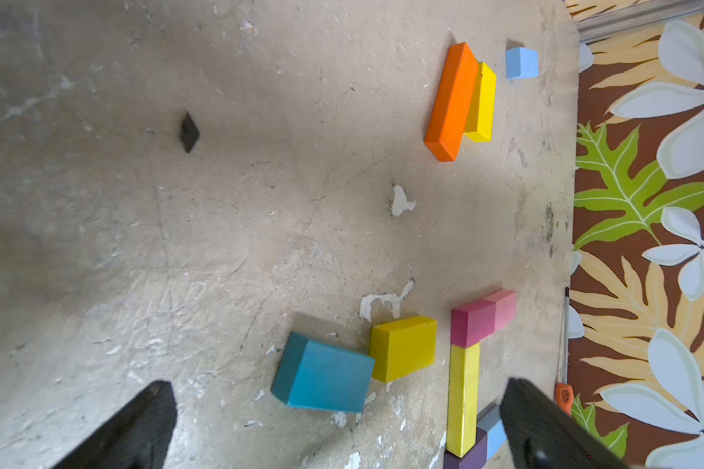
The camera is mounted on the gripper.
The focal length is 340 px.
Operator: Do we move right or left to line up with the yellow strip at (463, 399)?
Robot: Right.
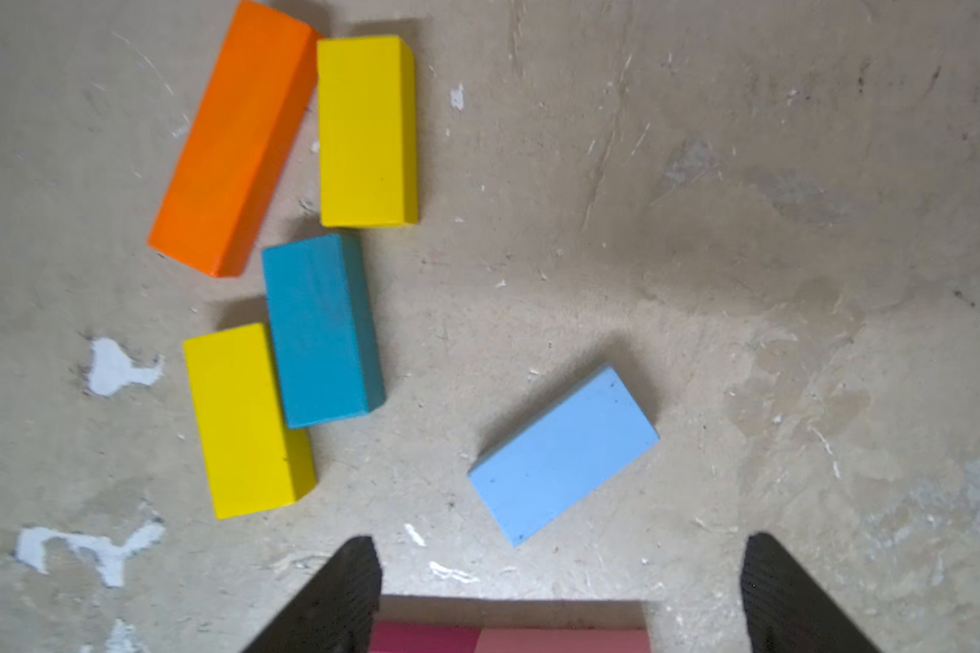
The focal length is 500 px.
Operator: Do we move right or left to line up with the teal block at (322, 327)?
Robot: Left.
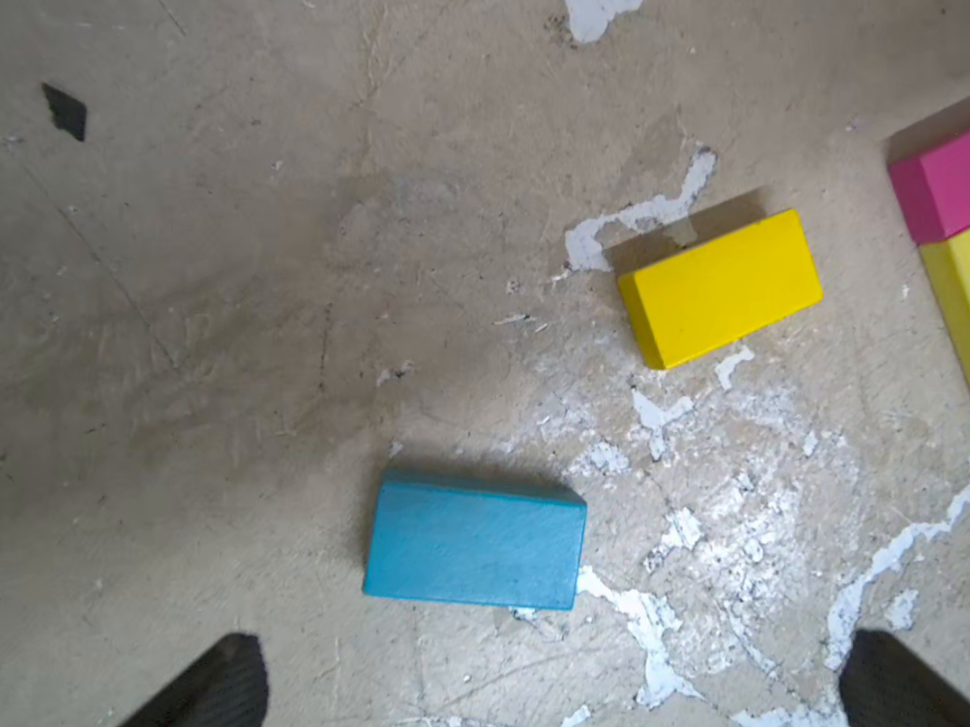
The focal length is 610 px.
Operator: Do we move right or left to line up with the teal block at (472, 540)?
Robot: Left.
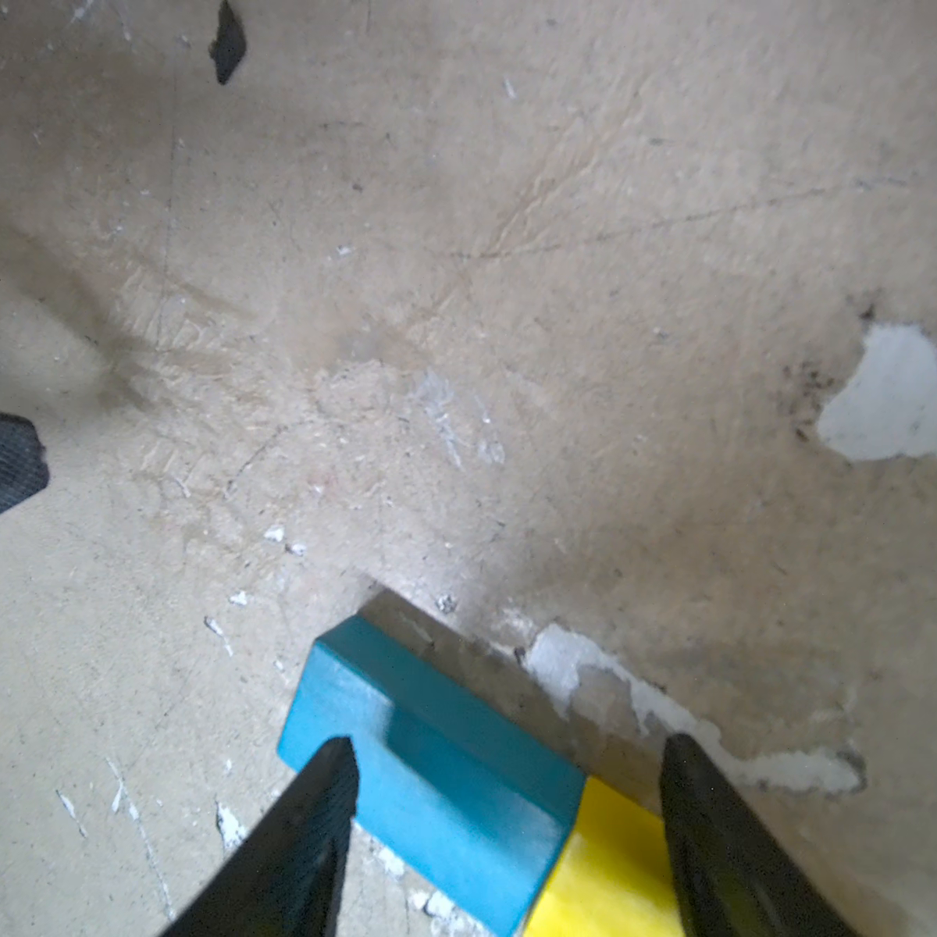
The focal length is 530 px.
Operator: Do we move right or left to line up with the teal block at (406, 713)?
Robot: Left.
